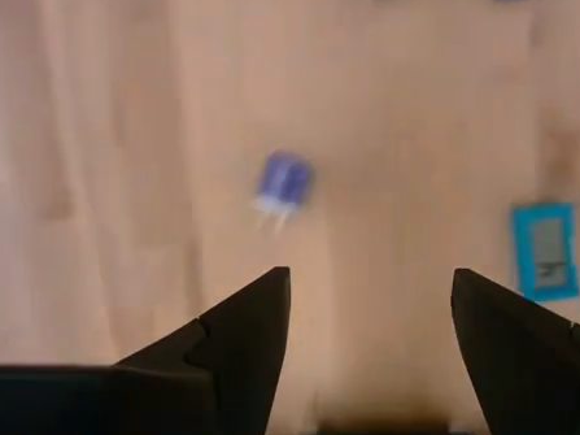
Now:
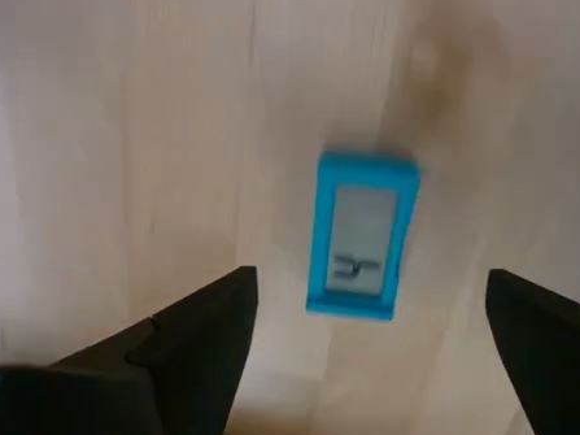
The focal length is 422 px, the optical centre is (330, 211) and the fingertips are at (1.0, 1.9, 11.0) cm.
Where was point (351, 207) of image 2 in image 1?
[539, 234]
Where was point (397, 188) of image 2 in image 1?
[560, 218]
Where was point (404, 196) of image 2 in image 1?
[566, 219]
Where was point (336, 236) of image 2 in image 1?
[535, 253]
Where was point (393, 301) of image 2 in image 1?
[578, 284]
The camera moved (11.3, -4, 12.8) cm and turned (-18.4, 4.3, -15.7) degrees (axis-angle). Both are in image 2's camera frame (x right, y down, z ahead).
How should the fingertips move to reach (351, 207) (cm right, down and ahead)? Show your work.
Same point in image 1: (539, 234)
Lens distortion: small
Corrected for the turn = (539, 234) rotated by (18.4, -4.3, 15.7) degrees = (508, 151)
Parallax in x = 508 - 351 = 157 px
Pixels from centre = 508 - 330 = 178 px
Depth = (focal length * move right - pixels from centre * move ahead) / parallax = (422 * 11.3 - 178 * 12.8) / 157 = (4768.6 - 2278.4) / 157 = 2490.2 / 157 = 15.9 cm
Right of the camera = (x - centre x) * depth / focal length = (351 - 330) * 15.9 / 422 = 0.8 cm
Down from the camera = (y - centre y) * depth / focal length = (207 - 211) * 15.9 / 422 = -0.2 cm
Offset = (right, down, depth) - fingertips = (0.8, -0.2, 15.9) - (1.0, 1.9, 11.0) = (-0.2, -2.1, 4.9) cm
Between the fingers? no
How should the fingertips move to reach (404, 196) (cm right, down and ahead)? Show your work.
Same point in image 1: (566, 219)
Lens distortion: small
Corrected for the turn = (566, 219) rotated by (18.4, -4.3, 15.7) degrees = (538, 144)
Parallax in x = 538 - 404 = 134 px
Pixels from centre = 538 - 330 = 208 px
Depth = (focal length * move right - pixels from centre * move ahead) / parallax = (422 * 11.3 - 208 * 12.8) / 134 = (4768.6 - 2662.4) / 134 = 2106.2 / 134 = 15.7 cm
Right of the camera = (x - centre x) * depth / focal length = (404 - 330) * 15.7 / 422 = 2.8 cm
Down from the camera = (y - centre y) * depth / focal length = (196 - 211) * 15.7 / 422 = -0.6 cm
Offset = (right, down, depth) - fingertips = (2.8, -0.6, 15.7) - (1.0, 1.9, 11.0) = (1.8, -2.5, 4.7) cm
Between the fingers? no
